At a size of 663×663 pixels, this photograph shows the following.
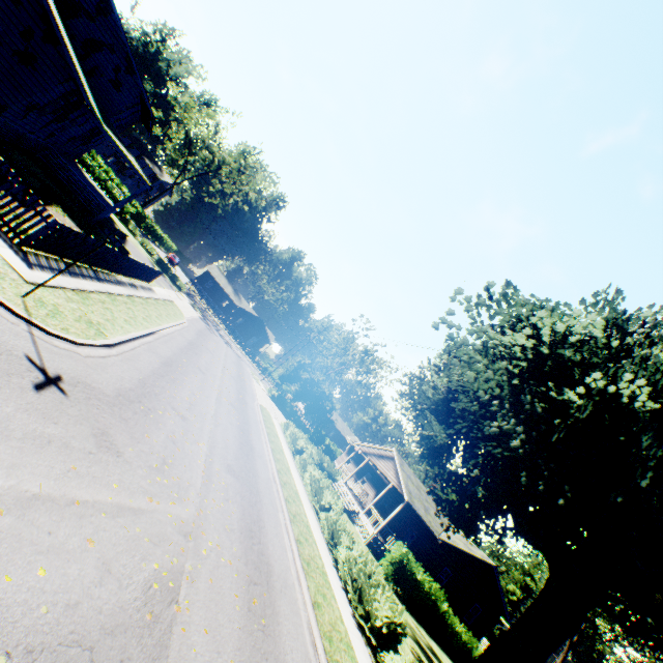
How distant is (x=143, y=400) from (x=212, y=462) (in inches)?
116

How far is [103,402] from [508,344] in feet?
41.8

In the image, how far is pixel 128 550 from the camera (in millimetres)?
5090

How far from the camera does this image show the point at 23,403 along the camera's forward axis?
5348 mm

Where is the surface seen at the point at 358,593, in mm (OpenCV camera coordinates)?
(1013, 9654, 12234)

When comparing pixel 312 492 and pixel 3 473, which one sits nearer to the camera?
pixel 3 473

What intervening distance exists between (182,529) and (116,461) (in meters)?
1.90

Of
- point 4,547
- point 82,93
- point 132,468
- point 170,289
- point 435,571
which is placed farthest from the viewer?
point 170,289

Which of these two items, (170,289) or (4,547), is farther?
(170,289)

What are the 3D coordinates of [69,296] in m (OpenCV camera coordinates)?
(-7.69, -1.02, 9.75)

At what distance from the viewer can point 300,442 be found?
25438 mm

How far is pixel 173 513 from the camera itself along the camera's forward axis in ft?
22.2

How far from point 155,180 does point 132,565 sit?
264 feet

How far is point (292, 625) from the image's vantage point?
774cm

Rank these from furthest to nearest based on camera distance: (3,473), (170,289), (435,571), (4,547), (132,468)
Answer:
(170,289)
(435,571)
(132,468)
(3,473)
(4,547)

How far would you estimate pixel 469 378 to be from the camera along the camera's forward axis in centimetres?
1484

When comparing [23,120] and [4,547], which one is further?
[23,120]

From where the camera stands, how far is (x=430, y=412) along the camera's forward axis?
18.8 m

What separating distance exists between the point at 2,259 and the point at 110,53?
2317 centimetres

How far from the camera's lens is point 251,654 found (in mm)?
5824

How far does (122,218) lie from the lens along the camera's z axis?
37.0 metres

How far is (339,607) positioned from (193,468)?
22.4ft

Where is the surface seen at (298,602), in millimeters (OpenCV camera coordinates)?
(-871, 7227, 8844)
